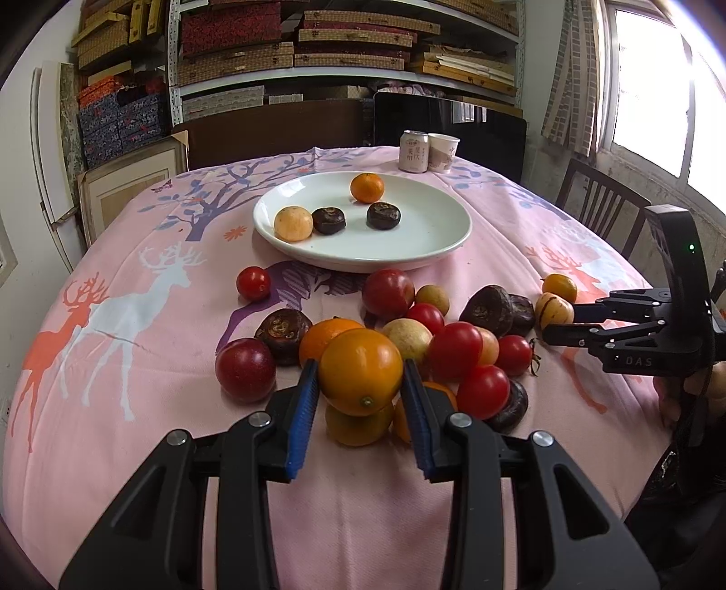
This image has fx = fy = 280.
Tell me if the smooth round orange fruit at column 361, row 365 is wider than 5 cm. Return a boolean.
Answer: false
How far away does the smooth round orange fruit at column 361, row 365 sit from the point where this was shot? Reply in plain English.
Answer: The camera sees the smooth round orange fruit at column 361, row 365 at a depth of 10.2 cm.
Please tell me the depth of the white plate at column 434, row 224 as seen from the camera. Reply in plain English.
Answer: In camera coordinates, the white plate at column 434, row 224 has a depth of 33.6 cm.
